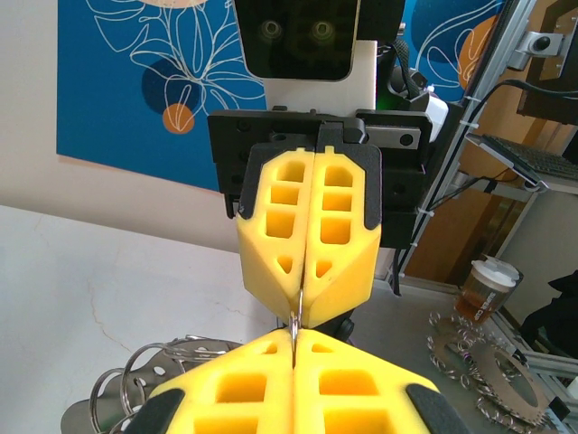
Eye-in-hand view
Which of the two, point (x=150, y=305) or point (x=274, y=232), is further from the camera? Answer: Looks like point (x=150, y=305).
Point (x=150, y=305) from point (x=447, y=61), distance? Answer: Just about 71.6 cm.
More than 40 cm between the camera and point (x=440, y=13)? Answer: yep
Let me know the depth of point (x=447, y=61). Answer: I'd say 69.2 cm.
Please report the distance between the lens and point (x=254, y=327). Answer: The camera is 61.6 cm from point (x=254, y=327).
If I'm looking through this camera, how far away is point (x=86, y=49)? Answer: I'd say 64.6 cm.
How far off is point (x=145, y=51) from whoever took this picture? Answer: 65.2 cm.
